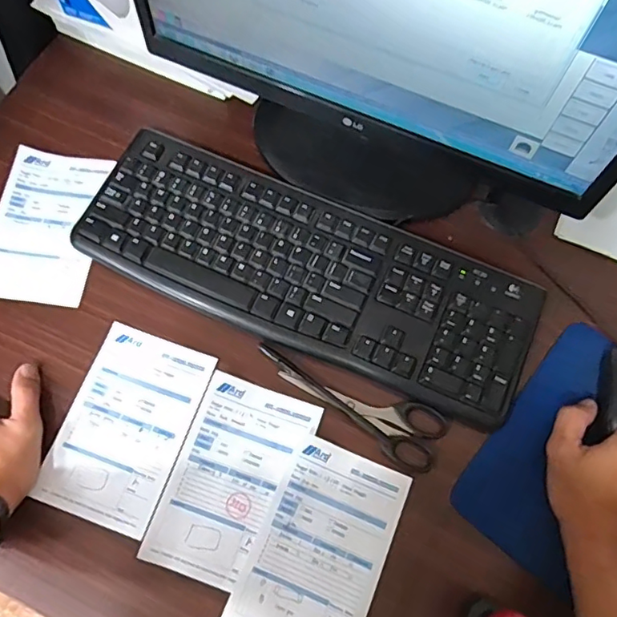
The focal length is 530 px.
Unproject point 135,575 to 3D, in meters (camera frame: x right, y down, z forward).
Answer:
(-0.137, 0.212, 0.424)

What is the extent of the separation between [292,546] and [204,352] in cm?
18.4

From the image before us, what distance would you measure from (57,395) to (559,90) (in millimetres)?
471

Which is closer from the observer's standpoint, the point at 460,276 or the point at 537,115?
the point at 537,115

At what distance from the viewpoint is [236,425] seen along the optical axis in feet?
1.553

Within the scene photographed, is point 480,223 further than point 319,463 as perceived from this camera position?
Yes

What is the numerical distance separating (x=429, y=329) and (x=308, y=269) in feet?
0.413

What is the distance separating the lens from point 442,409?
470mm

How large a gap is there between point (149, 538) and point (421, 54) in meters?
0.435

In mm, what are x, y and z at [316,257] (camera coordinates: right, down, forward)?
(8, -49, 510)

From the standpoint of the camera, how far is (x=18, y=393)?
465 millimetres

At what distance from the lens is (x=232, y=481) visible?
0.458 m

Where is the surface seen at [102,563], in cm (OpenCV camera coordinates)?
(-16.5, 20.4, 42.7)

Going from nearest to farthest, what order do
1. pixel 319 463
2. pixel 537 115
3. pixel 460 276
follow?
1. pixel 537 115
2. pixel 319 463
3. pixel 460 276

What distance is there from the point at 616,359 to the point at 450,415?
162 mm

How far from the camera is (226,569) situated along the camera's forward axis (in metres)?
0.433

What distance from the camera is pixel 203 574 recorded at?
42.9 centimetres

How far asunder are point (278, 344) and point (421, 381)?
13.2 cm

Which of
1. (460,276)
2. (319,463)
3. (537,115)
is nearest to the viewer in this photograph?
(537,115)

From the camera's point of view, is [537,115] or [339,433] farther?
[339,433]

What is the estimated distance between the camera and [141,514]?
44.5cm

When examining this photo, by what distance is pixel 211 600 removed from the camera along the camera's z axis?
423 millimetres

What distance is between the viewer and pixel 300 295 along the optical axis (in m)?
0.497
